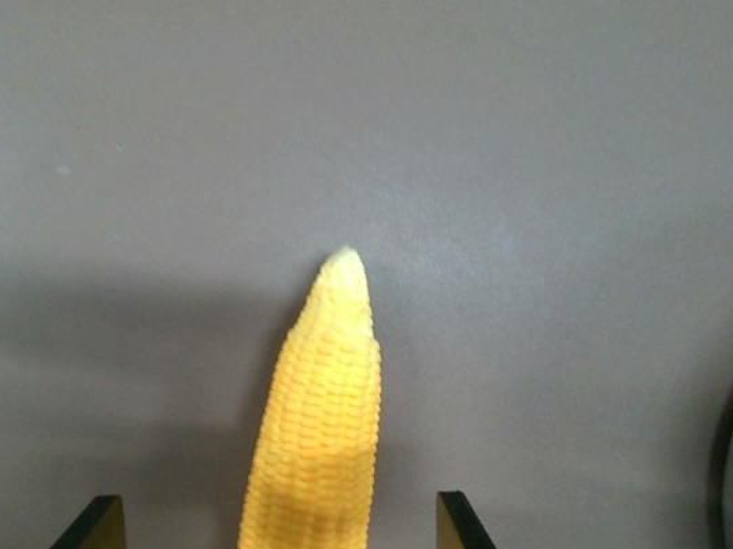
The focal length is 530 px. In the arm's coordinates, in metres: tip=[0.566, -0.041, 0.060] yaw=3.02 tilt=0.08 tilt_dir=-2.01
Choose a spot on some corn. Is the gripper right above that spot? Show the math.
Corn: at (318, 429)
Going straight down, the gripper lands at: (283, 487)
Error right in the image: about 0.012 m
Error up in the image: about 0.020 m
Image right, in the arm's axes = (cos(yaw), sin(yaw)) = (cos(3.02), sin(3.02)) = (-0.993, 0.121)
Image up, in the arm's axes = (-sin(yaw), cos(yaw)) = (-0.121, -0.993)
Move = error right * image right + error up * image up = 0.012 * (-0.993, 0.121) + 0.020 * (-0.121, -0.993) = (-0.014, -0.018) m
New position = tip + move = (0.566, -0.041) + (-0.014, -0.018) = (0.552, -0.059) m
Length of the move = sqrt((-0.014)^2 + (-0.018)^2) = 0.023 m
Lined up (within 0.02 m)? 0.023 >= 0.02, so no
